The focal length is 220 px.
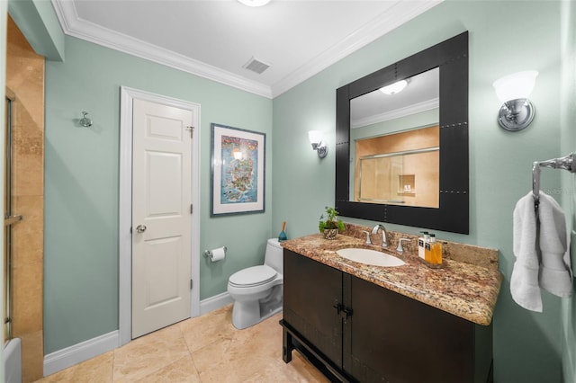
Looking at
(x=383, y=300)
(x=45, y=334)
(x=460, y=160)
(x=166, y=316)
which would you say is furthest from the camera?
(x=166, y=316)

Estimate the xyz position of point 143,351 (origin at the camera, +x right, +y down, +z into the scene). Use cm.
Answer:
(-116, 129, 181)

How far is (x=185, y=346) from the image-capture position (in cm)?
186

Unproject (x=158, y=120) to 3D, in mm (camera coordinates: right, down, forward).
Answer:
(-1174, -642, 2045)

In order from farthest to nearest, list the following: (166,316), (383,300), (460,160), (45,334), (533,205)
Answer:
1. (166,316)
2. (45,334)
3. (460,160)
4. (383,300)
5. (533,205)

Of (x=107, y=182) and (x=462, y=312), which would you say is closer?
(x=462, y=312)

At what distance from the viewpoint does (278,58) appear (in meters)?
2.17

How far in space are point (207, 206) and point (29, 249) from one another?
4.12ft

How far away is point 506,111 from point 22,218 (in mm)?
2992

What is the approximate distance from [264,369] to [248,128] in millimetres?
2309

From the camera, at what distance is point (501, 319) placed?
3.90 feet

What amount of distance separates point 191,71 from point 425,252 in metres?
2.51

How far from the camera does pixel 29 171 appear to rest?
1.53 meters

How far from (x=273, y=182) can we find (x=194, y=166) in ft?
3.15

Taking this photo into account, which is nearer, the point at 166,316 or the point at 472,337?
the point at 472,337

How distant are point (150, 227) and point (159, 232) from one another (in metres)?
0.09

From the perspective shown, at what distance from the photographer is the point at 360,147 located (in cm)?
186

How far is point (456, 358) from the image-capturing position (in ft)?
2.89

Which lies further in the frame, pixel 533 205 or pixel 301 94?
pixel 301 94

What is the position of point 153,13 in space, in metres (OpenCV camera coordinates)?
(-0.97, -1.28, 1.62)

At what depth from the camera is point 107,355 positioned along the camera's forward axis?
178cm

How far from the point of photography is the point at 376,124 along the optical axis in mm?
1753

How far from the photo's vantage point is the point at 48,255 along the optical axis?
162cm
